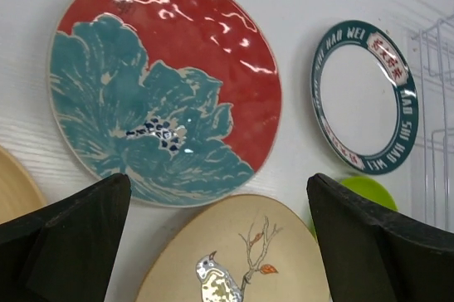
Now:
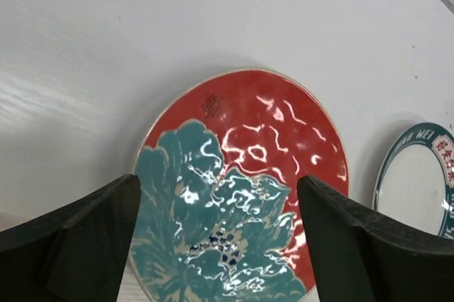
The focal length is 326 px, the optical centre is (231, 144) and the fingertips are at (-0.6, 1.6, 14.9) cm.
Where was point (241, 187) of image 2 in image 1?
[170, 78]
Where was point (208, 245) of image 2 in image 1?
[145, 131]
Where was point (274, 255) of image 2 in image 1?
[216, 142]
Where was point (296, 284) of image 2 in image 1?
[243, 166]
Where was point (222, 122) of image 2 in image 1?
[139, 18]
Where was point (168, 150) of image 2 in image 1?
[87, 41]
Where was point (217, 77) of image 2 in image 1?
out of view
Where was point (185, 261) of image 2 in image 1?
[122, 144]
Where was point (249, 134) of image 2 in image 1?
[169, 31]
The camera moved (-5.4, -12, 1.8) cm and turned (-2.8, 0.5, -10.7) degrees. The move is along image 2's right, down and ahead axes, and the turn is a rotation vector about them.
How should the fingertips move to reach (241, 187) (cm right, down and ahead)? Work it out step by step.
Match in image 1: (170, 78)
Lens distortion: small
Without the rotation = (170, 78) rotated by (2.8, -0.5, 10.7) degrees = (181, 51)
Parallax in y = 51 - 187 = -136 px
Pixels from centre = 51 - 144 = -93 px
Depth = (focal length * move down - pixels from centre * move ahead) / parallax = (326 * (-12) - (-93) * 1.8) / (-136) = (-3912 - (-167.4)) / (-136) = -3744.6 / (-136) = 27.5 cm
Right of the camera = (x - centre x) * depth / focal length = (241 - 231) * 27.5 / 326 = 0.8 cm
Down from the camera = (y - centre y) * depth / focal length = (187 - 144) * 27.5 / 326 = 3.6 cm
From the fingertips = (right, down, depth) - fingertips = (0.8, 3.6, 27.5) - (-0.6, 1.6, 14.9) = (1.4, 2.0, 12.6) cm
If I closed now, would that point be between the fingertips? no
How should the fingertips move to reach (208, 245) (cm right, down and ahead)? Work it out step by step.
Match in image 1: (145, 131)
Lens distortion: small
Without the rotation = (145, 131) rotated by (2.8, -0.5, 10.7) degrees = (147, 99)
Parallax in y = 99 - 245 = -146 px
Pixels from centre = 99 - 144 = -45 px
Depth = (focal length * move down - pixels from centre * move ahead) / parallax = (326 * (-12) - (-45) * 1.8) / (-146) = (-3912 - (-81)) / (-146) = -3831 / (-146) = 26.2 cm
Right of the camera = (x - centre x) * depth / focal length = (208 - 231) * 26.2 / 326 = -1.8 cm
Down from the camera = (y - centre y) * depth / focal length = (245 - 144) * 26.2 / 326 = 8.1 cm
From the fingertips = (right, down, depth) - fingertips = (-1.8, 8.1, 26.2) - (-0.6, 1.6, 14.9) = (-1.2, 6.5, 11.3) cm
If I closed now, would that point be between the fingertips? no
